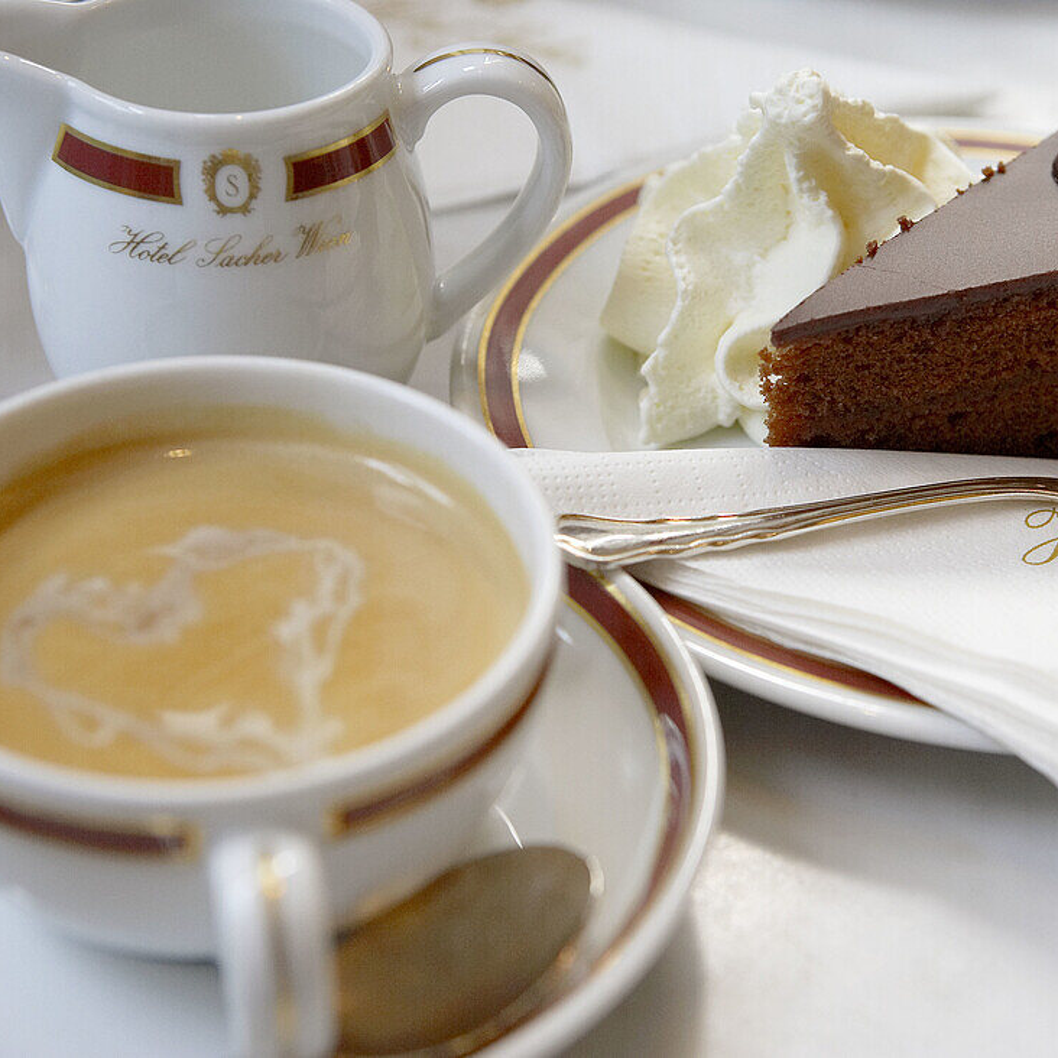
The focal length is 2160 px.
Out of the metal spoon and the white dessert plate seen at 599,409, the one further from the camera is the white dessert plate.
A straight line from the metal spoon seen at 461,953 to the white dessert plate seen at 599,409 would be 13.8 centimetres long.
